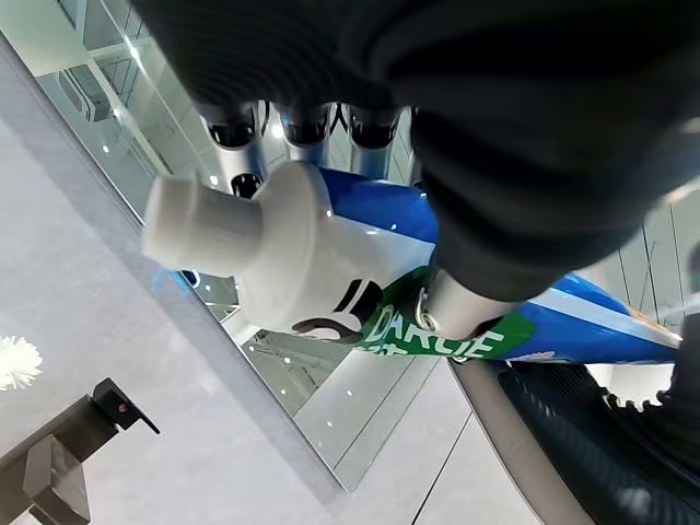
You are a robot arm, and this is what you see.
- Say the depth of the spot at pixel column 342, row 324. Answer in a sentence.
- From the lens, the spot at pixel column 342, row 324 is about 10.5 centimetres away.
- For this image, determine the depth of the spot at pixel column 92, row 382. Answer in a sentence.
- From where the picture was taken, the spot at pixel column 92, row 382 is about 35.9 centimetres away.
- Okay, how far behind the spot at pixel column 487, row 415 does the spot at pixel column 301, row 505 sit? Answer in a sentence.
- The depth of the spot at pixel column 301, row 505 minus the depth of the spot at pixel column 487, row 415 comes out to 37.5 centimetres.
- What's the camera depth reading for the spot at pixel column 444, row 415? Answer in a sentence.
- In this image, the depth of the spot at pixel column 444, row 415 is roughly 78.6 centimetres.
